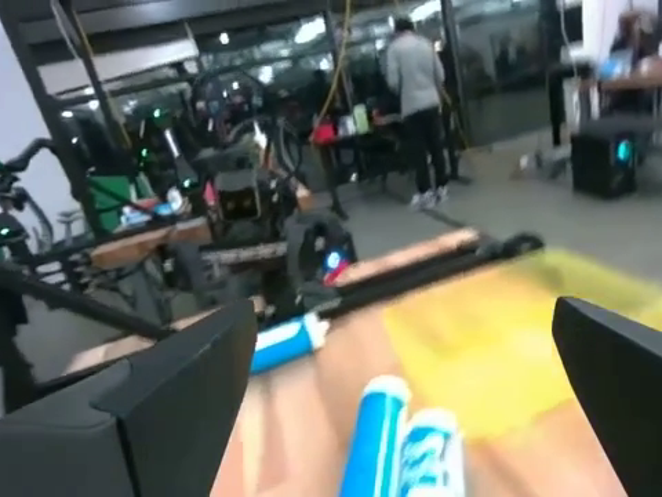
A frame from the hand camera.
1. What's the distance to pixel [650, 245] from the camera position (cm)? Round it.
236 centimetres
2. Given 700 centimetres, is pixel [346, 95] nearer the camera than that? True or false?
true
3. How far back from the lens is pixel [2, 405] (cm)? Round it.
61 centimetres
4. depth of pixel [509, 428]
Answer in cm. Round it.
40 centimetres
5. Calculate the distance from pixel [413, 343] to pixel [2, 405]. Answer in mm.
532 millimetres
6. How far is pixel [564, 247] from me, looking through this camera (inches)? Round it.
102 inches
